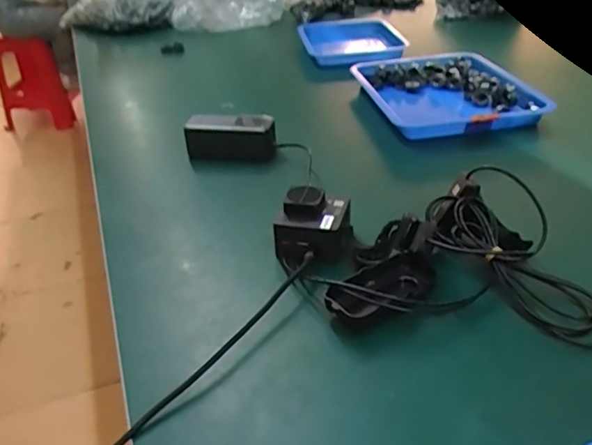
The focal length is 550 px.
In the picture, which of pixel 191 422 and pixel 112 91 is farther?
pixel 112 91

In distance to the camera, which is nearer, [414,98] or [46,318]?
[414,98]

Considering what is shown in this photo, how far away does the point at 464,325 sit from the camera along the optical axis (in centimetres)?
50.1

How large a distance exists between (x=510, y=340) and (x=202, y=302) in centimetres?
29.1

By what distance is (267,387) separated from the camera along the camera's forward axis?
1.497 ft

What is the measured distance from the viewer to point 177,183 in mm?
764

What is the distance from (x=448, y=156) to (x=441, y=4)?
77.7cm

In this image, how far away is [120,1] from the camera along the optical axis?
1333 mm

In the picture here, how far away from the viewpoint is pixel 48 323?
60.24 inches

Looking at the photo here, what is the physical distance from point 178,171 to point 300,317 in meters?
0.36

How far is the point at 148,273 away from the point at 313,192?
0.20m

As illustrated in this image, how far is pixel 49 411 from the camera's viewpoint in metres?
1.29

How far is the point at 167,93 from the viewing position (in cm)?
111.1

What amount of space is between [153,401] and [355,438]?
0.16m

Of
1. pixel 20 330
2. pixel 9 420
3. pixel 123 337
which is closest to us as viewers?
pixel 123 337

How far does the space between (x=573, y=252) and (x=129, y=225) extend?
0.49 m

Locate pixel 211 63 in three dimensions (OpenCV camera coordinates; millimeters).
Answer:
(-189, -354, 1236)

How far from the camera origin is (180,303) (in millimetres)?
556

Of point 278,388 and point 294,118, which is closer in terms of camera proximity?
point 278,388

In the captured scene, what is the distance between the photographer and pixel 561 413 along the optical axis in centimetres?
43.4

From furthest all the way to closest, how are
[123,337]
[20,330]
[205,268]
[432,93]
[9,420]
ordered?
[20,330], [9,420], [432,93], [205,268], [123,337]

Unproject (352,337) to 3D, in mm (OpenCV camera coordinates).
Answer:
(51, 103, 499)

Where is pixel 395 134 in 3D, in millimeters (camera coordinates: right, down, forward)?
(154, -134, 851)
